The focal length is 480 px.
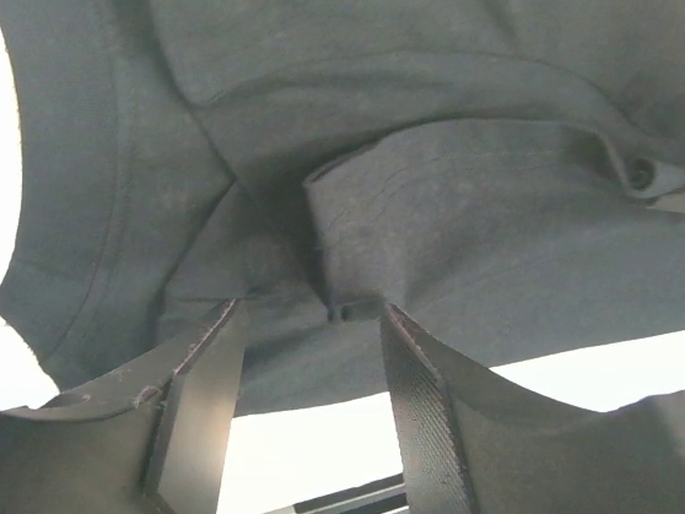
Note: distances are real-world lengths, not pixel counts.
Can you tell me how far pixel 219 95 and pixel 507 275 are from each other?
6.54 inches

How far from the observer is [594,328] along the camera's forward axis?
0.300 m

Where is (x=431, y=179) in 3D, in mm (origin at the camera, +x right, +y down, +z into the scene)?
(33, -29, 181)

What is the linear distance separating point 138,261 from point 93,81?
5.9 centimetres

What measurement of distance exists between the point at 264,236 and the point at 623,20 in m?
0.149

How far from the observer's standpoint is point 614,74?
18.5 centimetres

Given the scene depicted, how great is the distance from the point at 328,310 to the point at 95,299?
0.275 feet

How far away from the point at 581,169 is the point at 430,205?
2.75 inches

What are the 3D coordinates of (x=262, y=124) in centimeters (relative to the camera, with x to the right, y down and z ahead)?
(-2.5, -4.2, 15.1)

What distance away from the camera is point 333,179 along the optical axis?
0.158 meters

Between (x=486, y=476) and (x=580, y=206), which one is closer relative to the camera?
(x=486, y=476)

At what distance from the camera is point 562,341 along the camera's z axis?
293mm

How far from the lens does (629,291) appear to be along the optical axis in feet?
0.975

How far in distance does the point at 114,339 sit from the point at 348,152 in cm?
10.8

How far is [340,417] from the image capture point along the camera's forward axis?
0.254m

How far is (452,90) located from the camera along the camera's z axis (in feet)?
0.547

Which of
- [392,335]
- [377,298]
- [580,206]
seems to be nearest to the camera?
[392,335]

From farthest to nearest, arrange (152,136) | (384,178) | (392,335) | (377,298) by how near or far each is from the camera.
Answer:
1. (377,298)
2. (384,178)
3. (152,136)
4. (392,335)

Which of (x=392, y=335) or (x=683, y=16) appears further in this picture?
(x=683, y=16)

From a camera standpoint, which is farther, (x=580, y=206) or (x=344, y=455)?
(x=344, y=455)

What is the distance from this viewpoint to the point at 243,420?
0.744ft

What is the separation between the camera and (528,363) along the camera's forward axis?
296 mm

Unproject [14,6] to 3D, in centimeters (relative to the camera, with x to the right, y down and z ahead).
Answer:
(-8.6, -6.6, 12.0)
